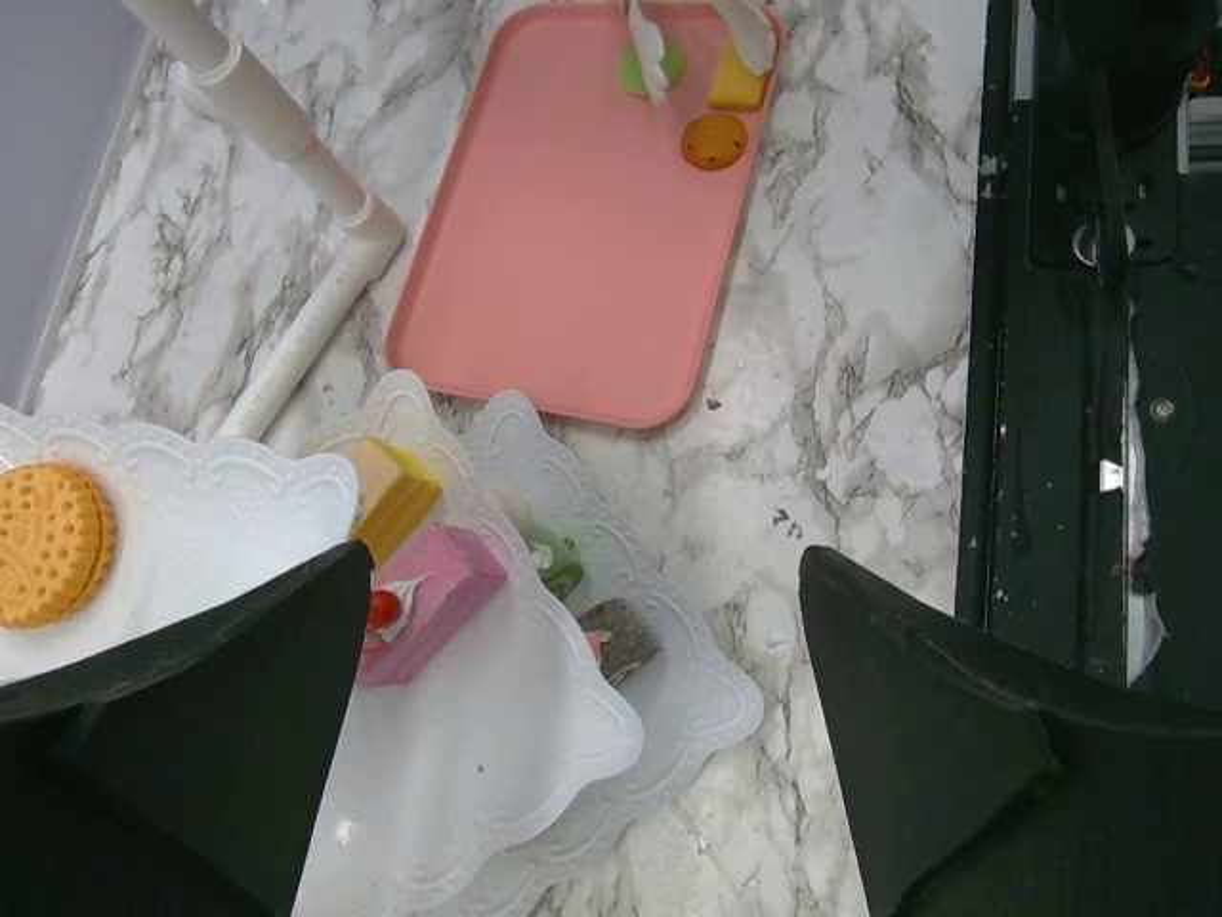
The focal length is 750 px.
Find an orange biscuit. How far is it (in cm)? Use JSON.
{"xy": [58, 516], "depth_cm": 21.1}
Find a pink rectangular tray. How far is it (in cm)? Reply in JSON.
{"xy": [575, 249], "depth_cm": 50.2}
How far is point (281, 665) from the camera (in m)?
0.11
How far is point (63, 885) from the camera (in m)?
0.07
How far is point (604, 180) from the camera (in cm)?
51.0
